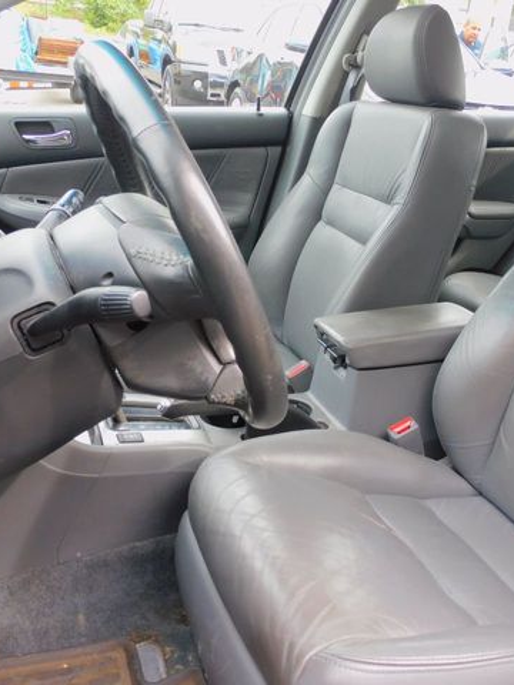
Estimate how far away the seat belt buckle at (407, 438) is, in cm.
122.4
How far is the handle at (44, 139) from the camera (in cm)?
157.9
